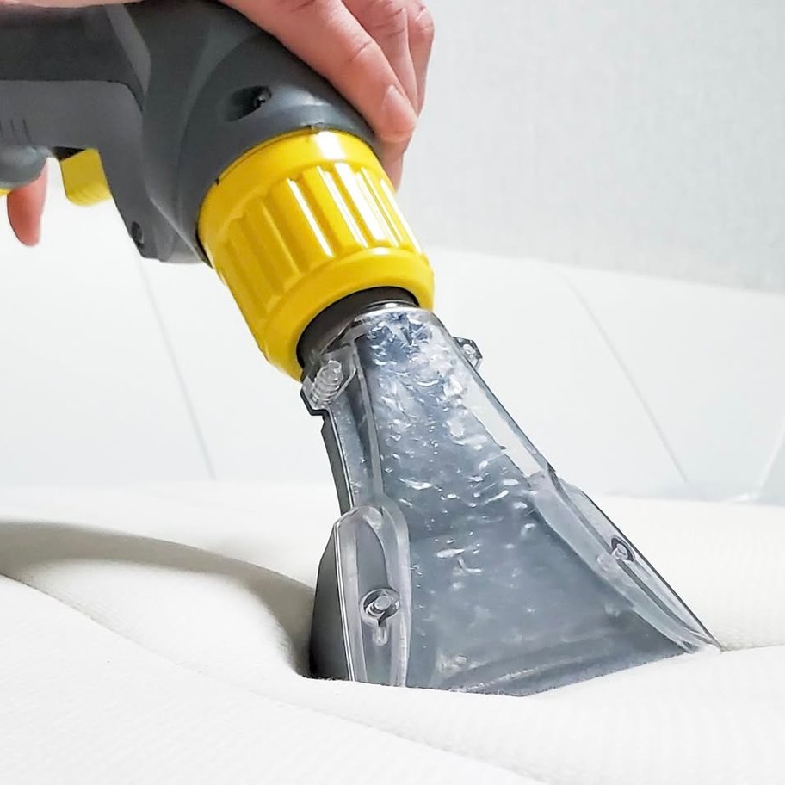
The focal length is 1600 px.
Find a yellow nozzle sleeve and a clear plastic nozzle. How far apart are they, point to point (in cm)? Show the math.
Yellow nozzle sleeve: at (308, 235), depth ≈ 50.0 cm
Clear plastic nozzle: at (465, 534), depth ≈ 46.9 cm
Offset across the image ≈ 10.4 cm
Depth offset = 50.0 − 46.9 = 3.1 cm
Total distance = √(offset across the image² + depth offset²) = √(10.4² + 3.1²) = 10.9 cm
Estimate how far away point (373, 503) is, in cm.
47.5
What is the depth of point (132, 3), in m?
0.56
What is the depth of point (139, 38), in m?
0.55
